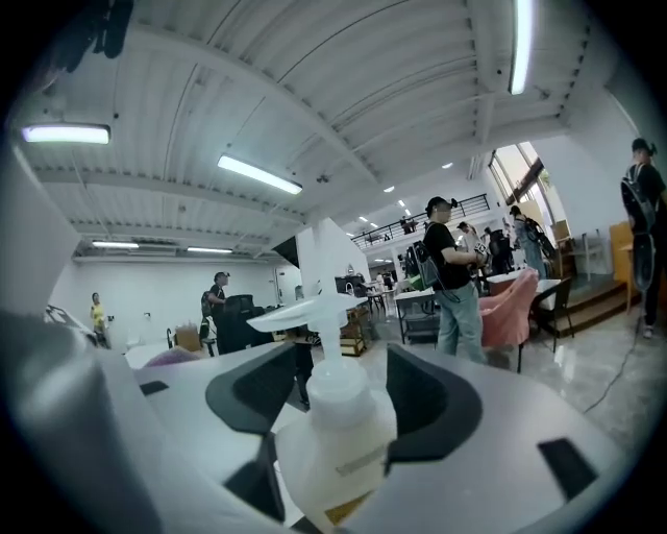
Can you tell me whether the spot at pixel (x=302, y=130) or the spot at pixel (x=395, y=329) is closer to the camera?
the spot at pixel (x=302, y=130)

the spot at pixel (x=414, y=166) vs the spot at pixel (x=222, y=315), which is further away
the spot at pixel (x=414, y=166)

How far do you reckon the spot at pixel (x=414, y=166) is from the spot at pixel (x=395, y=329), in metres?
about 2.86 metres

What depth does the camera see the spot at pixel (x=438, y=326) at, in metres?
about 2.08 metres

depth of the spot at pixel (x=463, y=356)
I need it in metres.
about 1.42 metres

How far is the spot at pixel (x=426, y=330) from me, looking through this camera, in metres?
about 2.19 metres

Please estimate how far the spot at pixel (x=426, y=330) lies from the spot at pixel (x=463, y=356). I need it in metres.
about 0.78 metres

